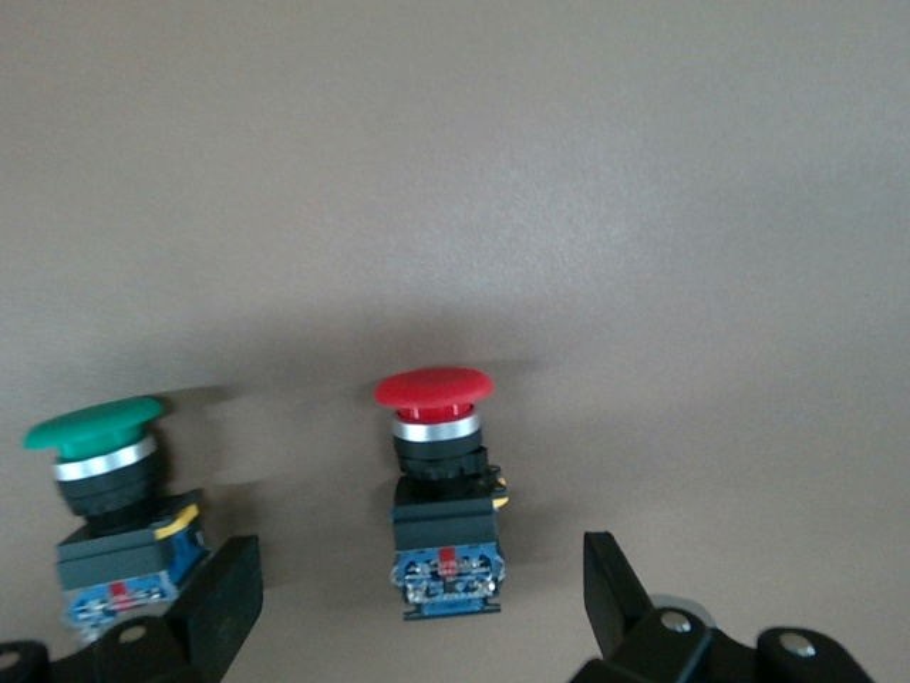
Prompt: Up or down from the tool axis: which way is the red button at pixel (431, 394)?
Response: up

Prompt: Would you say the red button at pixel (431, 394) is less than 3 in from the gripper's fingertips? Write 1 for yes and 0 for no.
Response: 1

